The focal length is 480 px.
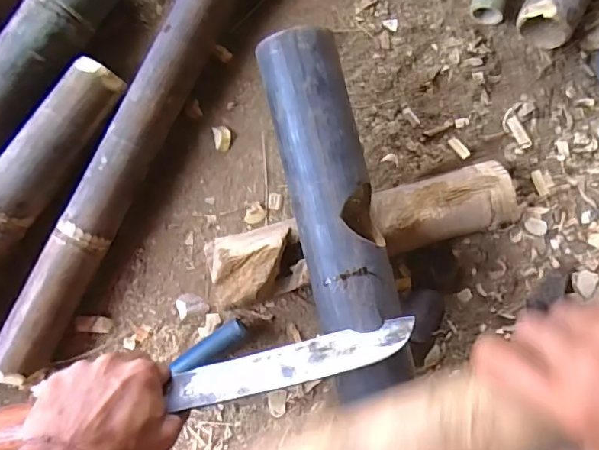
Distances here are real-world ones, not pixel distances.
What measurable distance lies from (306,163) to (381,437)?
0.239 m

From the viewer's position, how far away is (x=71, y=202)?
49.0 cm

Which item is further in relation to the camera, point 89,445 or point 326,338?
point 326,338

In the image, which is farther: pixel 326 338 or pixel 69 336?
pixel 69 336

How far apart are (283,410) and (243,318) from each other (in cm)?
10.2

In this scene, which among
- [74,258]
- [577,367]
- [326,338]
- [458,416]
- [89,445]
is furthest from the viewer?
[74,258]

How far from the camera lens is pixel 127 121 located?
49.0 centimetres

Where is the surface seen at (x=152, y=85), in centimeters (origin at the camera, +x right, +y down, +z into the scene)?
(-13.9, -13.3, 48.8)

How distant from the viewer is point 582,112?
52.6 cm

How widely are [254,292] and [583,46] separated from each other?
0.469m

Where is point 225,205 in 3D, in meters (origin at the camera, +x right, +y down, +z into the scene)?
(-0.077, -0.020, 0.527)

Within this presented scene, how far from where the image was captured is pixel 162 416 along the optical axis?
14.59 inches

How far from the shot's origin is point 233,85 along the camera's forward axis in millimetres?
543

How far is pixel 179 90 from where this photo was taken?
0.513m

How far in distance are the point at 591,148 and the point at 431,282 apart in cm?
24.0

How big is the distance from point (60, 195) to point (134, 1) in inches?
9.14

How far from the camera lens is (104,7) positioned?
0.523 metres

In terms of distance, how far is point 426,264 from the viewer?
0.510 meters

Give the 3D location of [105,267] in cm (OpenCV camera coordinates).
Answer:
(-19.3, 4.3, 51.5)

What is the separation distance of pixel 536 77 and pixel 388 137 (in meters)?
0.189

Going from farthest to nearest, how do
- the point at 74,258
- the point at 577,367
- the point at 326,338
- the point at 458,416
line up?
the point at 74,258 > the point at 326,338 > the point at 458,416 > the point at 577,367

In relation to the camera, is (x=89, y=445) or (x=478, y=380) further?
(x=89, y=445)

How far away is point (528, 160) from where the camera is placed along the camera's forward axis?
518 millimetres
